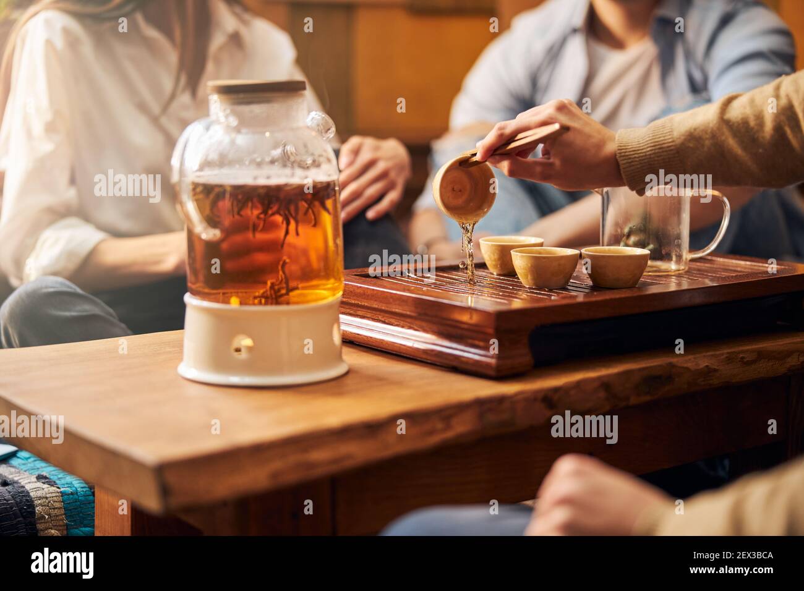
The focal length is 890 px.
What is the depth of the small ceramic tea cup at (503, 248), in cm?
139.7
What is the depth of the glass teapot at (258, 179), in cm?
109.4
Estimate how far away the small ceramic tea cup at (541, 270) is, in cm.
126.2
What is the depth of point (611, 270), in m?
1.27
